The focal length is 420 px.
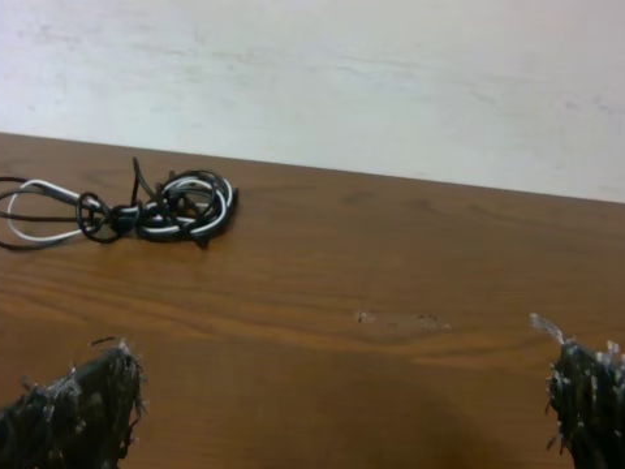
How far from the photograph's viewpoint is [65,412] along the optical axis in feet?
0.26

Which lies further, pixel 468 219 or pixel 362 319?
pixel 468 219

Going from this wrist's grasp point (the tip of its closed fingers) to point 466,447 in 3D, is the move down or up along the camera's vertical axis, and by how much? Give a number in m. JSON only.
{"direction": "down", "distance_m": 0.100}

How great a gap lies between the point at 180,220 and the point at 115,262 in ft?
0.23

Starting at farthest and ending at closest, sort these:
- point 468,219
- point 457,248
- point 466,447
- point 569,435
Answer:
point 468,219
point 457,248
point 466,447
point 569,435

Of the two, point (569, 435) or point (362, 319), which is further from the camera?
point (362, 319)

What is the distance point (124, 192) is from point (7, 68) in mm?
277

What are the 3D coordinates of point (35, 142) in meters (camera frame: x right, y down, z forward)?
(-0.394, -0.131, 0.617)

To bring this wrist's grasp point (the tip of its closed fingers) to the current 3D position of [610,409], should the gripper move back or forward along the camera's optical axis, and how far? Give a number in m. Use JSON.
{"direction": "back", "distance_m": 0.025}

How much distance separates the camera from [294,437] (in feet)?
0.86

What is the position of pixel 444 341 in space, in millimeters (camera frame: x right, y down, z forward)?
(107, 87, 338)

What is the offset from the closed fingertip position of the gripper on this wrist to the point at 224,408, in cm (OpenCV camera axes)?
(-6.1, 7.8, 18.1)

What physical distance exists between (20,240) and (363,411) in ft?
1.18

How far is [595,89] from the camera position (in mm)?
524

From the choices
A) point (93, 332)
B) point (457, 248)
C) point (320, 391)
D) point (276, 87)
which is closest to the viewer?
point (320, 391)

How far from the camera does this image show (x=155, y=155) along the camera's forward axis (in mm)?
611

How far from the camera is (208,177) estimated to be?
1.534 feet

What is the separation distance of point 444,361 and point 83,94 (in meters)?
0.59

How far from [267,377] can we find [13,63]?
1.907 feet

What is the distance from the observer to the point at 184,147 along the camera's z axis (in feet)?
2.06

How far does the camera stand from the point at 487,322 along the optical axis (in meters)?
0.36

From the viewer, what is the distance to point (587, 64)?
1.677 ft

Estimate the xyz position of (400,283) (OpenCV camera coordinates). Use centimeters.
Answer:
(8.4, 4.6, 40.0)

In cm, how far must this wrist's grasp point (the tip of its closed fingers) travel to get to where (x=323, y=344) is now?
23.8

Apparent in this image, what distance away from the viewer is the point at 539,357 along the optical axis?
1.080 feet

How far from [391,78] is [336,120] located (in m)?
0.09

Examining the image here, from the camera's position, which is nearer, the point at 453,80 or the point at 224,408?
the point at 224,408
